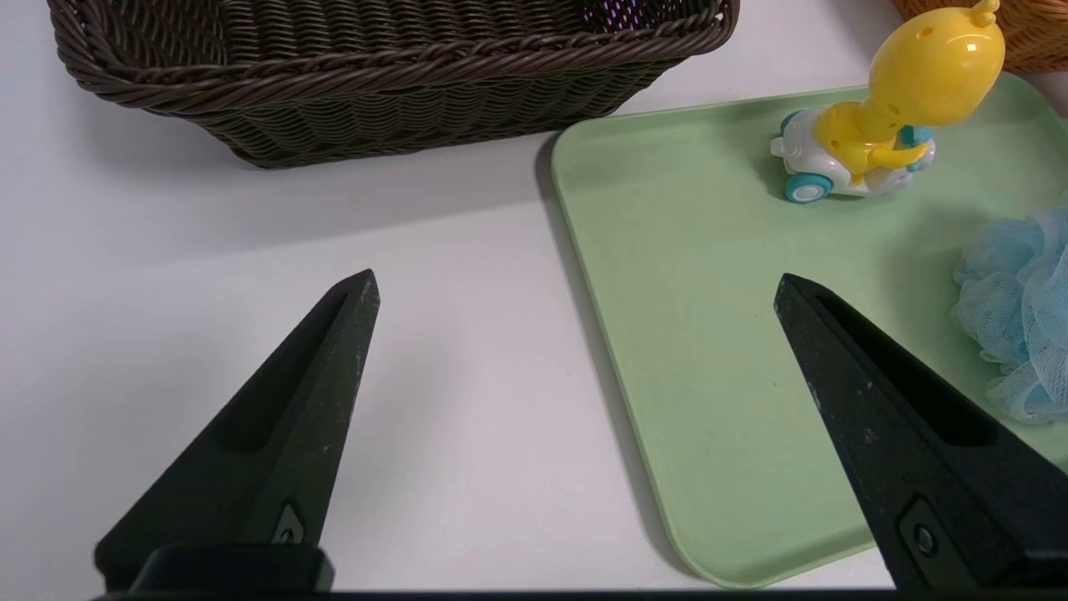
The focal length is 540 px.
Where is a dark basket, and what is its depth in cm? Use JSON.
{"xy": [376, 84], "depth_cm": 22.5}
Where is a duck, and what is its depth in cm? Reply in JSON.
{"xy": [884, 125], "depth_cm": 28.9}
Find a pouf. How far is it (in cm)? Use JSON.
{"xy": [1018, 310], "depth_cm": 28.4}
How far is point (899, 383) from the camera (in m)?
0.087
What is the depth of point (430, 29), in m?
0.353
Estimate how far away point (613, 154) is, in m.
0.342
